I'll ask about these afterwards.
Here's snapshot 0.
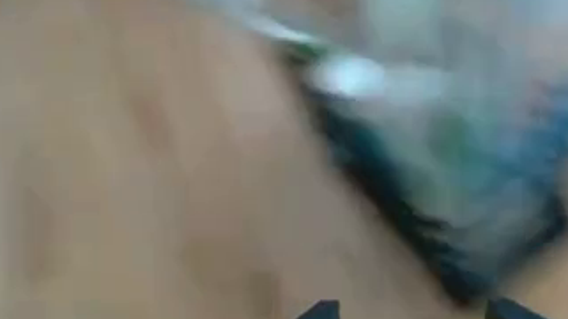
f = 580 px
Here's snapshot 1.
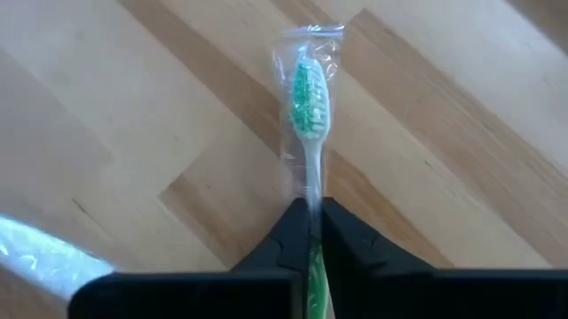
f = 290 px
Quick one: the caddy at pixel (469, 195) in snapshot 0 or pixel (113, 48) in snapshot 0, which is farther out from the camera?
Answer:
Pixel (113, 48) in snapshot 0.
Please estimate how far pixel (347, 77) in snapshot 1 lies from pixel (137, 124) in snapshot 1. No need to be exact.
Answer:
6 centimeters.
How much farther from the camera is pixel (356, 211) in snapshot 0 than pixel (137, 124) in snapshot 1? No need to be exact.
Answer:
25 centimeters.
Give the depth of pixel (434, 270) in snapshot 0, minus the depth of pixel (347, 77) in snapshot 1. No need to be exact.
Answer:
21 centimeters.
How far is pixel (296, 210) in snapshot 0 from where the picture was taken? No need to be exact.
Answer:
35 centimeters.
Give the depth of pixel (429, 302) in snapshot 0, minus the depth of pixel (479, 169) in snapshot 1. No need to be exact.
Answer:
20 centimeters.
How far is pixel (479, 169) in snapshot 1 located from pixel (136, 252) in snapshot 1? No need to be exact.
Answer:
10 centimeters.
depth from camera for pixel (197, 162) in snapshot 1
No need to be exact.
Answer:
8 centimeters.
